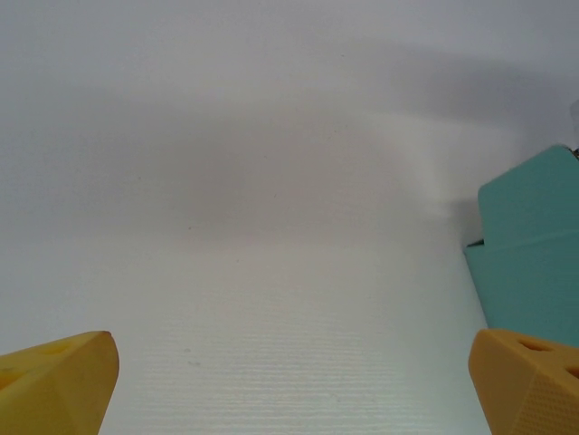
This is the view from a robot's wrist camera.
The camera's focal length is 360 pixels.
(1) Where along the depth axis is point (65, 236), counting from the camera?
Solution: 0.23 m
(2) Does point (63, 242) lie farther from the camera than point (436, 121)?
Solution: no
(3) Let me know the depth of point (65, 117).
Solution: 0.24 m
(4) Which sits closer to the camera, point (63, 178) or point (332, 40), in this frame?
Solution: point (63, 178)
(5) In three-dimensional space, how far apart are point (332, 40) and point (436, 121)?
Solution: 0.11 m
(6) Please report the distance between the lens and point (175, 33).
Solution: 0.28 m
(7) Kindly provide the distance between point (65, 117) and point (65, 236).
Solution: 0.08 m
